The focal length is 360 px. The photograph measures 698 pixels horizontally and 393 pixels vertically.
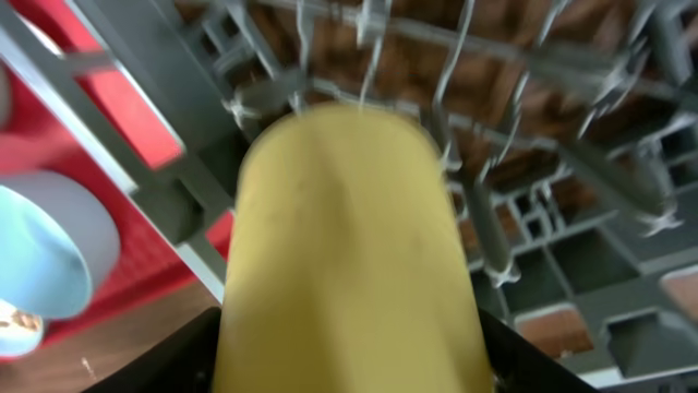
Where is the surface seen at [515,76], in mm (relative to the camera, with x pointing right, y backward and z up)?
(91, -188, 63)

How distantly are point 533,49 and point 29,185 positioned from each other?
33.2 centimetres

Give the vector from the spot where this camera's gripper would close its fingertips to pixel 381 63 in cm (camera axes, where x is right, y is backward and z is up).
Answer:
(2.0, -10.3, 10.8)

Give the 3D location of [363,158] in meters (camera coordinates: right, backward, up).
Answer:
(0.004, -0.089, 0.009)

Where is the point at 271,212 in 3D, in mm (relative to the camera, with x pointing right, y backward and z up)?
(-18, -85, -4)

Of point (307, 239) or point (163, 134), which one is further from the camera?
point (163, 134)

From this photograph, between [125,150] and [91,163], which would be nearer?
[125,150]

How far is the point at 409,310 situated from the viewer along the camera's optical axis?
7.0cm

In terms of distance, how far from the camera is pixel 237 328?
7.4 centimetres

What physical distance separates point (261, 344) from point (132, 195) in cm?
10.6

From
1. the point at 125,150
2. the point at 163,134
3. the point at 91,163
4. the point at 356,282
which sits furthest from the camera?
the point at 91,163

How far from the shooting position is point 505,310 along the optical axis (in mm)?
188

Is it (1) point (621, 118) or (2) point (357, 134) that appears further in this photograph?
(1) point (621, 118)

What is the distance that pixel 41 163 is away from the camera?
27.0 cm

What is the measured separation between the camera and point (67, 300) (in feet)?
0.92

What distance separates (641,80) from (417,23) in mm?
116

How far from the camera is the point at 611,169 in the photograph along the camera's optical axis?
0.563ft

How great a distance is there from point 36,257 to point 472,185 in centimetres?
36.2

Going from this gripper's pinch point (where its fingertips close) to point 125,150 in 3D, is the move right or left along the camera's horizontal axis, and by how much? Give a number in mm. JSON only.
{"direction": "left", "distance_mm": 89}

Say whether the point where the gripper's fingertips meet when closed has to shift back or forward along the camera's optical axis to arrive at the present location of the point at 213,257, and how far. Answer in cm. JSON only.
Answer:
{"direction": "forward", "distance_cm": 6.4}

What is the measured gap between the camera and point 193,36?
0.20m

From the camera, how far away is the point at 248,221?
0.296 feet

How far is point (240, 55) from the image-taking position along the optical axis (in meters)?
0.20

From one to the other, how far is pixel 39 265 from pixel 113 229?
8.9cm

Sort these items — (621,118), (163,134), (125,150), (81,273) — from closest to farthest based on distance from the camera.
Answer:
(125,150) < (621,118) < (163,134) < (81,273)

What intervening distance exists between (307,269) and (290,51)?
0.17m

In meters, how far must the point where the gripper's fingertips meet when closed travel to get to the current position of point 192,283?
0.24
